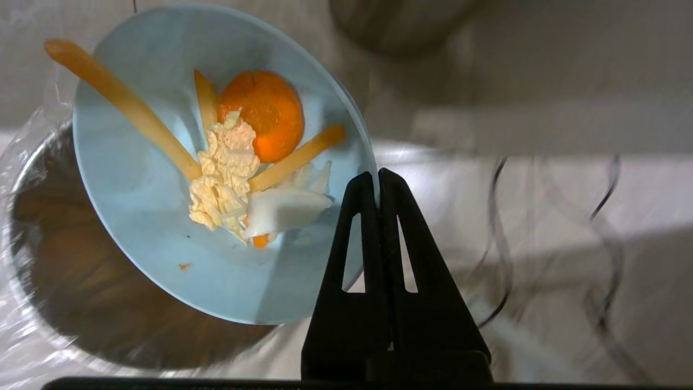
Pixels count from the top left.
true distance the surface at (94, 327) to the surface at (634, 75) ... 501 mm.
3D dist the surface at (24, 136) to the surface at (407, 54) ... 564 mm.
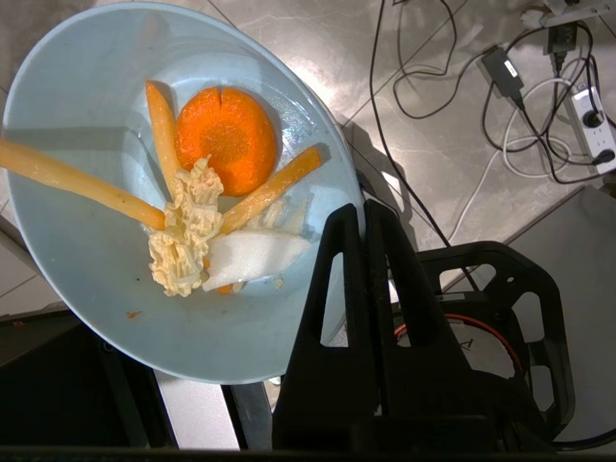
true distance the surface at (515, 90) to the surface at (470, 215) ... 341 mm.
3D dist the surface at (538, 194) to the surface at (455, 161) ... 245 mm.
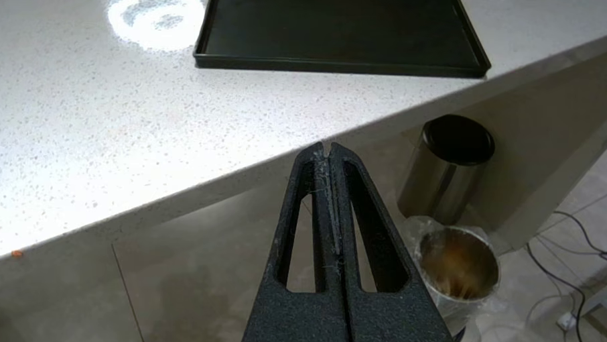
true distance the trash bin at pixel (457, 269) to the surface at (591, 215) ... 692 mm.
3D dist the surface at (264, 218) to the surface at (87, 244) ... 1039 mm.
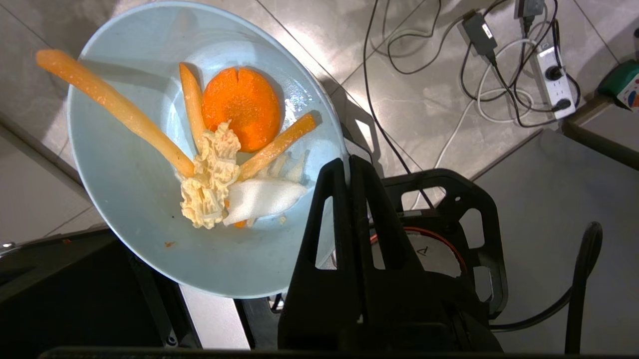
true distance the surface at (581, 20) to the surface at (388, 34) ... 534 mm.
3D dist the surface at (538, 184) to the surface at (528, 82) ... 328 mm.
